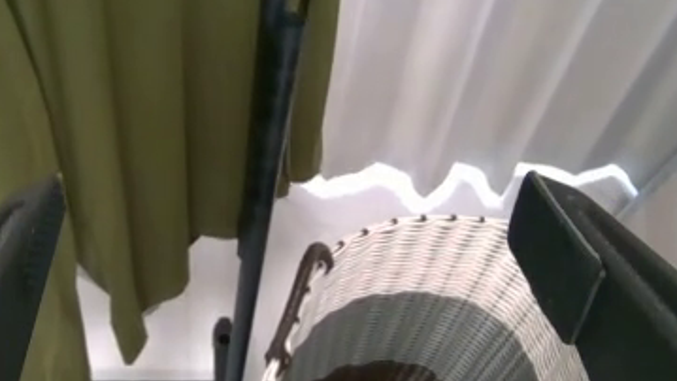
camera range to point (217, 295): 115cm
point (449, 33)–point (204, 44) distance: 84cm
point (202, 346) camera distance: 106cm
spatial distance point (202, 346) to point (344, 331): 35cm
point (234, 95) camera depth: 51cm
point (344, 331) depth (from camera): 84cm
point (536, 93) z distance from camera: 137cm
